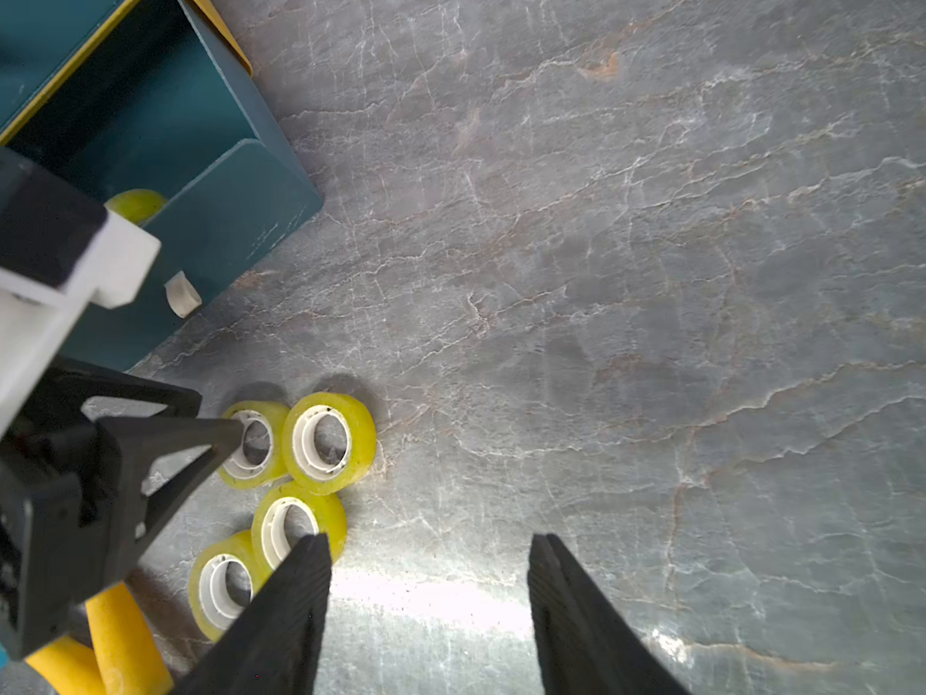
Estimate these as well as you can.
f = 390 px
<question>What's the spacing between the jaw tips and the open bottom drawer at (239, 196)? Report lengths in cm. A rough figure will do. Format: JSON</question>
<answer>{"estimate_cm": 19}</answer>
